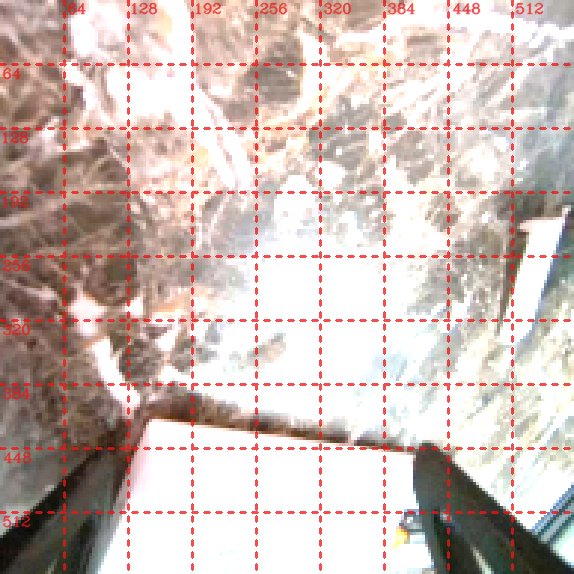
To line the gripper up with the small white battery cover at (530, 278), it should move 13 centimeters to the right and 2 centimeters up.
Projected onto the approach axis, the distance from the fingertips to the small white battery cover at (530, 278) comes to 8 centimeters.
